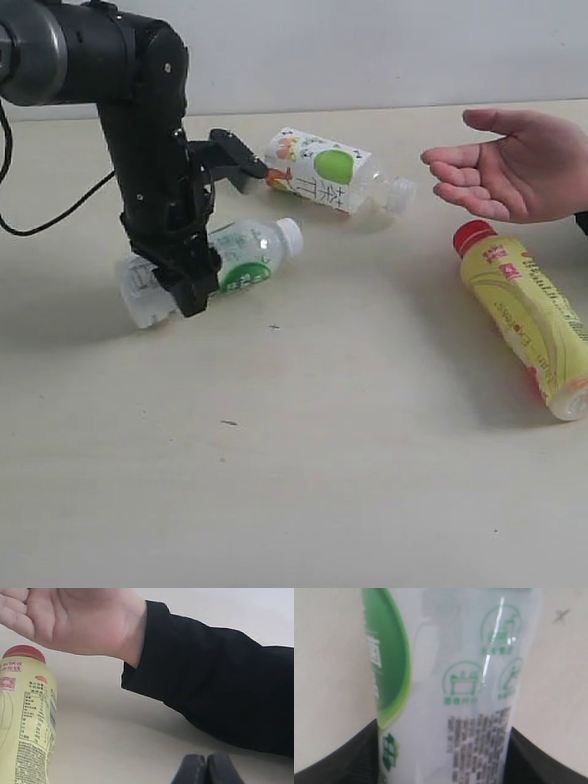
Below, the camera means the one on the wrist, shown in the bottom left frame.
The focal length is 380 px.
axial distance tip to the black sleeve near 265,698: 24.9 cm
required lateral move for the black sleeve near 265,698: Right
